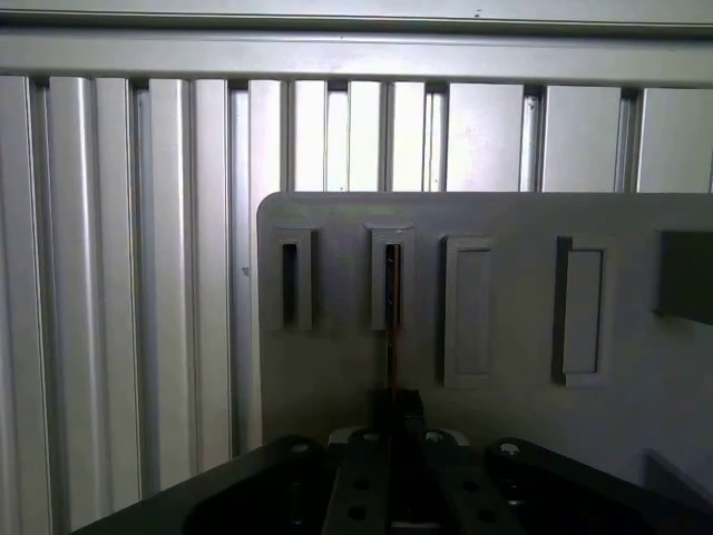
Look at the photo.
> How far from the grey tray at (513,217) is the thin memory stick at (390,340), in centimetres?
about 6.8 centimetres
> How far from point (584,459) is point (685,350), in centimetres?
about 6.1 centimetres
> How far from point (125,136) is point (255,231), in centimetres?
about 6.5 centimetres
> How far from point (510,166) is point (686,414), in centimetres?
about 12.7 centimetres
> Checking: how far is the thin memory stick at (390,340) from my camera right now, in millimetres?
about 172 millimetres
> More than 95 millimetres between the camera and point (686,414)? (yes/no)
yes
